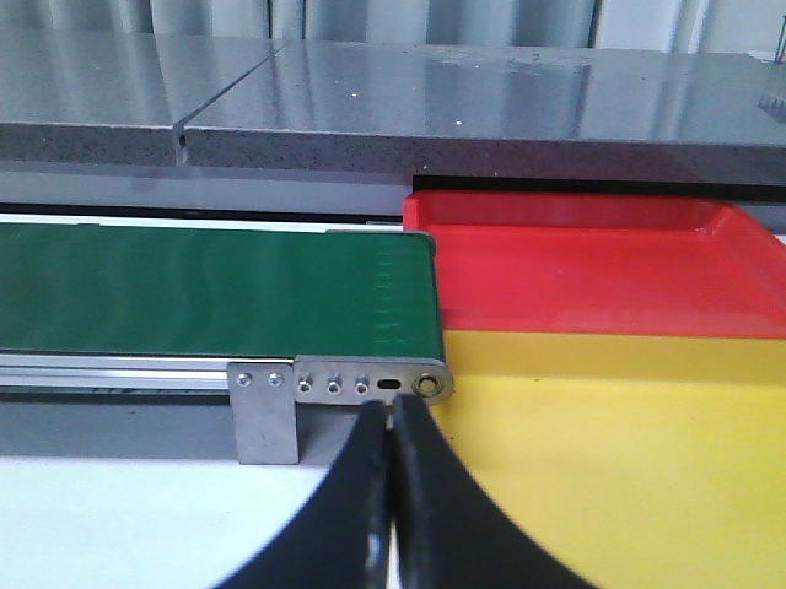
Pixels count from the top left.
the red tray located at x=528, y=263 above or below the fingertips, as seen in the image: above
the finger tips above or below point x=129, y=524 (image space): above
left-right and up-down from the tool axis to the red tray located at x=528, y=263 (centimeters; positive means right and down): [+12, +11]
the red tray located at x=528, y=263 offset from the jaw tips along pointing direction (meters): 0.42
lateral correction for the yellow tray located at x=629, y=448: right
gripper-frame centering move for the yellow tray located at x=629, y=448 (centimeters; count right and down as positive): [+13, +14]
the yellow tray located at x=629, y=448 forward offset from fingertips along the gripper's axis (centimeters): 19
